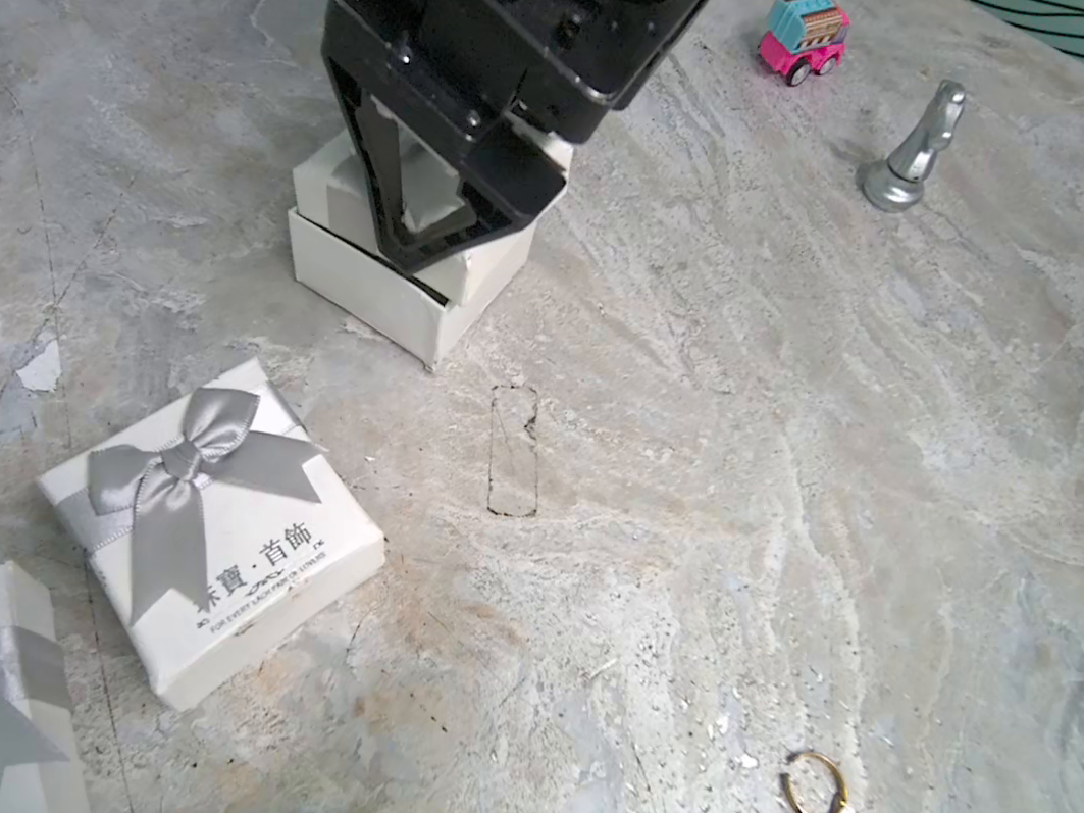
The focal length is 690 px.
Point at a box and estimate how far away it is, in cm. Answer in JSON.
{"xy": [249, 530], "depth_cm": 20.0}
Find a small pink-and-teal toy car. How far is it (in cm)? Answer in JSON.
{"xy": [807, 34], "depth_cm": 36.7}
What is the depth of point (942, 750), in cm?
23.5
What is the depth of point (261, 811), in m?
0.204
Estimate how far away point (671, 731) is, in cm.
22.8
